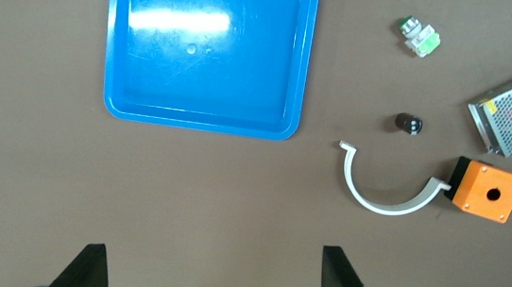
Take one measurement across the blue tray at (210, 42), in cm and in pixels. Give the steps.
True span ≈ 32.8 cm
Edges: (108, 37), (308, 59)
Span in pixels = √((308 - 108)² + (59 - 37)²) = 201 px
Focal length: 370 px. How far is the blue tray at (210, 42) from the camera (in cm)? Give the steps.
Depth = focal length × true span / span in pixels = 370 × 32.8 / 201 = 60.4 cm
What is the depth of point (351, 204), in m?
0.650
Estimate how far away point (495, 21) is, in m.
0.579
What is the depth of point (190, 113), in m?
0.637
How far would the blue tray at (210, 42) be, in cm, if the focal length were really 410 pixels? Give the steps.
Depth = focal length × true span / span in pixels = 410 × 32.8 / 201 = 66.9 cm
